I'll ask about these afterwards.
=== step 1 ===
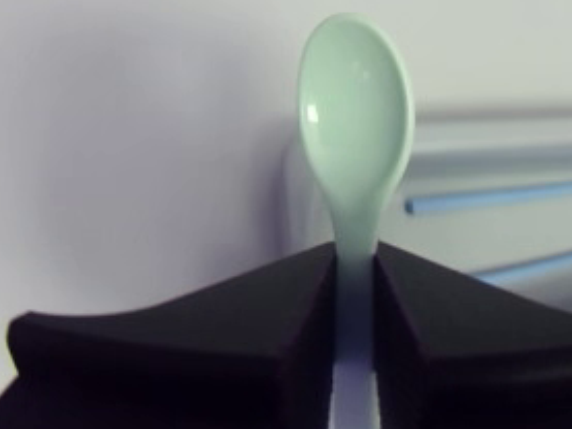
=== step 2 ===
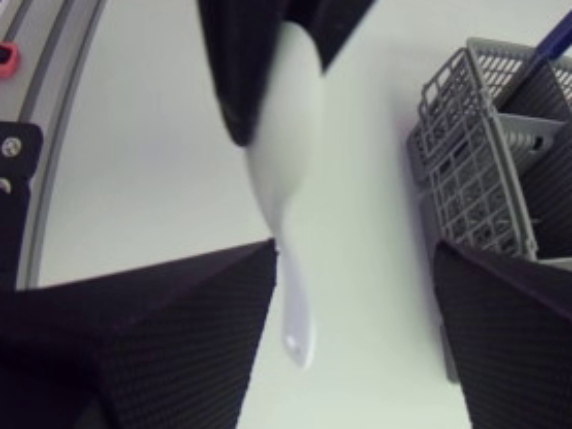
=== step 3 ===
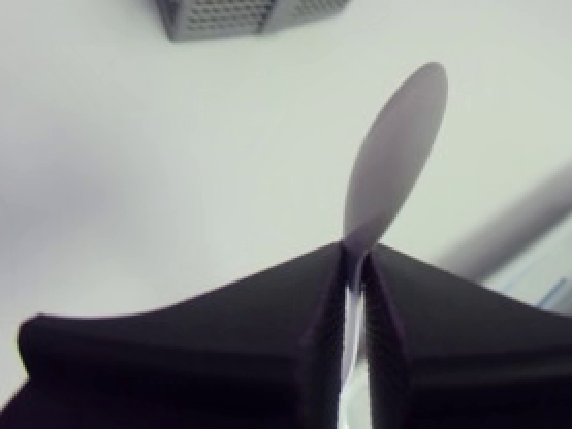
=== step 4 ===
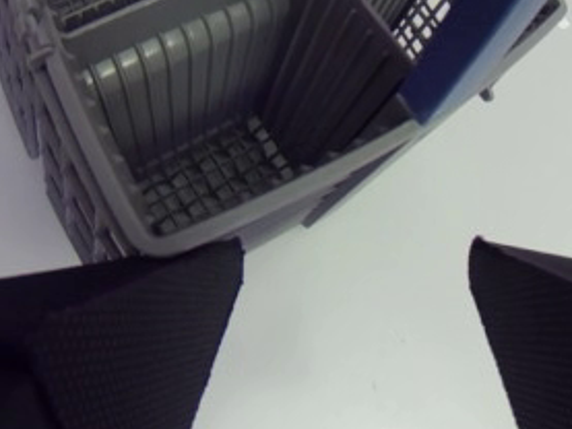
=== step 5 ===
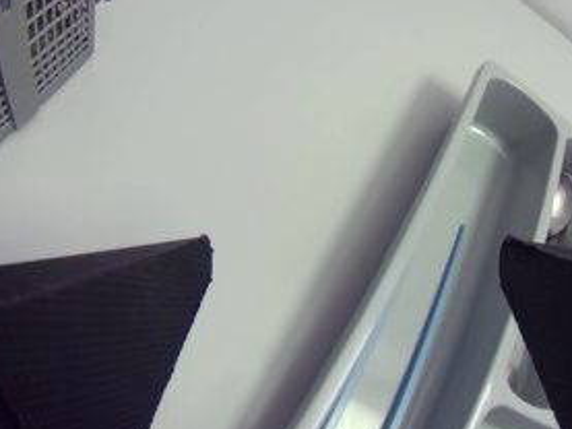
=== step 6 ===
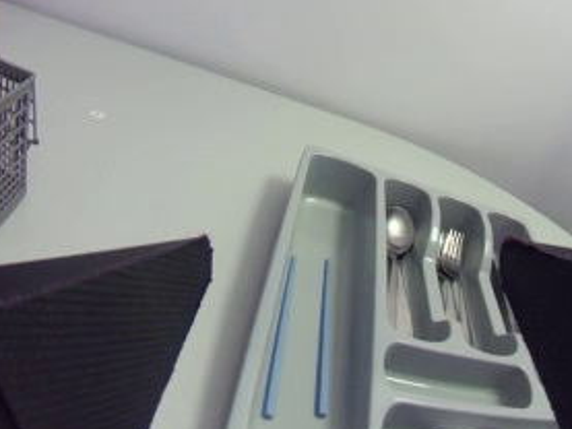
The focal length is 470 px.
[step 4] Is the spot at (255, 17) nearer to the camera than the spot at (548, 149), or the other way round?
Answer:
the spot at (255, 17)
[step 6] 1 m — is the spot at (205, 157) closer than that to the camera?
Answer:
yes
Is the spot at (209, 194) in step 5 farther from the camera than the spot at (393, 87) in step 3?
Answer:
no
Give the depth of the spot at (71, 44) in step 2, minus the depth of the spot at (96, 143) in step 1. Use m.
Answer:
0.131 m
